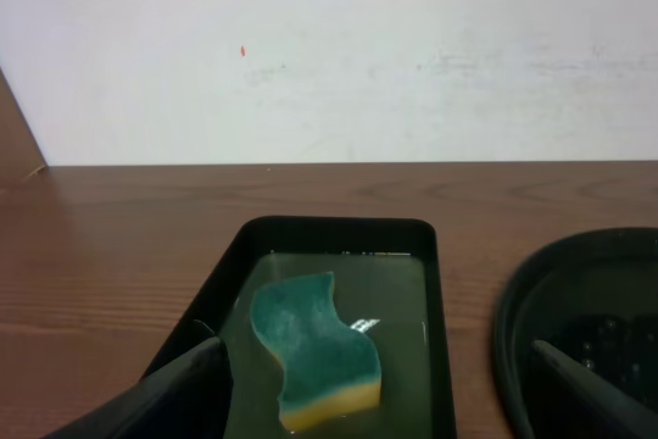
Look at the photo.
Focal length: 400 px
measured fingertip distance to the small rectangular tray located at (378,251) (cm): 30.5
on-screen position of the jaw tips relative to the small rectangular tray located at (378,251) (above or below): below
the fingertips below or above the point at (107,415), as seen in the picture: above
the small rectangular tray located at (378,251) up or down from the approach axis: down
